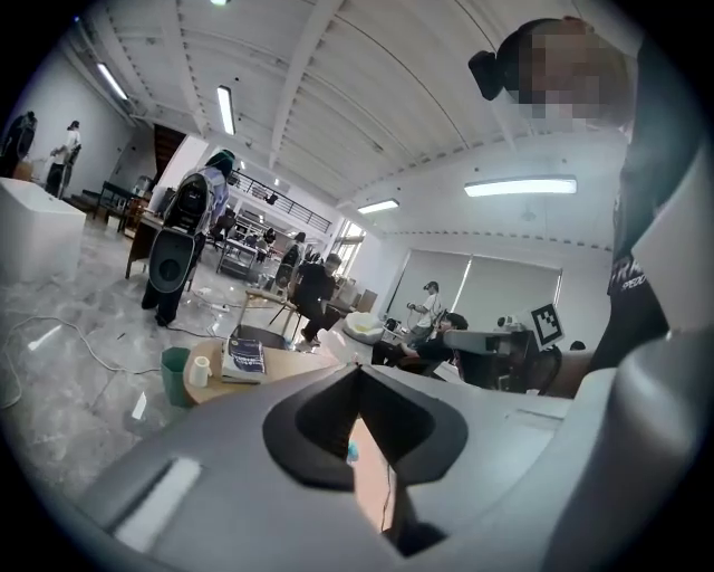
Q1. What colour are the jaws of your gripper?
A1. Black.

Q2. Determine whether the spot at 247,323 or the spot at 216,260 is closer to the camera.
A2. spot at 247,323

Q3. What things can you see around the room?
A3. I can see several people, tables, a bin, a cup, ceiling lights and a board with a black-and-white square marker.

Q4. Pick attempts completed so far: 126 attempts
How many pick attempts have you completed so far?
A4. I have completed 126 pick attempts so far.

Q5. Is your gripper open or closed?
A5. The tips look closed together.

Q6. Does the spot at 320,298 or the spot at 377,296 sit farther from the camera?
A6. spot at 377,296

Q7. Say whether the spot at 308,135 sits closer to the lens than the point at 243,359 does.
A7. nope

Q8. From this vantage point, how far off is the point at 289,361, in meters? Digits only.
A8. 0.91

